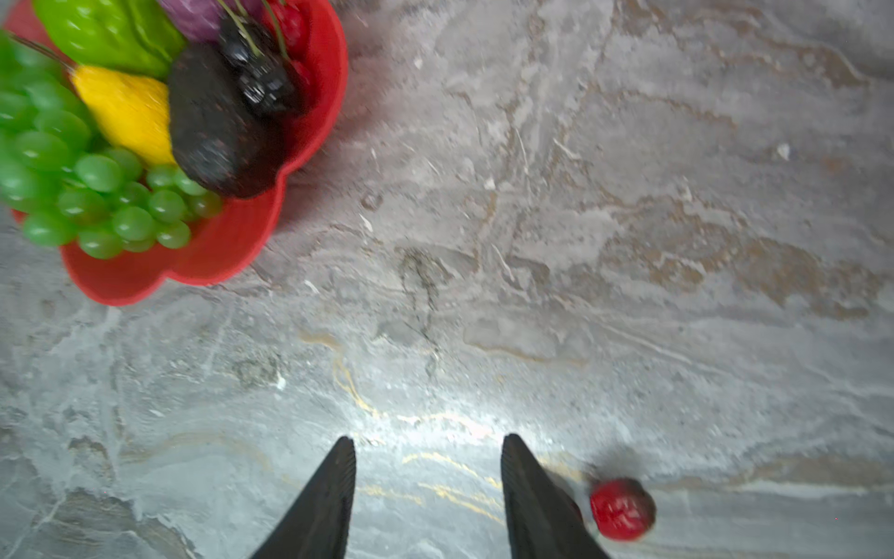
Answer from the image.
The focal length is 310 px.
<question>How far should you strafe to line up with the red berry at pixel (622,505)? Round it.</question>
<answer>Right by 4 inches.</answer>
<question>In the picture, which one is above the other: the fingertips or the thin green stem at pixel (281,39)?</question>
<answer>The thin green stem at pixel (281,39).</answer>
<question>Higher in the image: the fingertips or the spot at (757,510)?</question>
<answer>The fingertips.</answer>
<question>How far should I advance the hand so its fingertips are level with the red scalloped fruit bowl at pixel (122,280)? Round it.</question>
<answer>4 inches.</answer>
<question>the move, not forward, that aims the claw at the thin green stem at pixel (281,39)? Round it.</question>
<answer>Left by 3 inches, up by 5 inches.</answer>
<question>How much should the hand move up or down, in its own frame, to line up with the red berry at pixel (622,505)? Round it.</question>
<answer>Down by 3 inches.</answer>
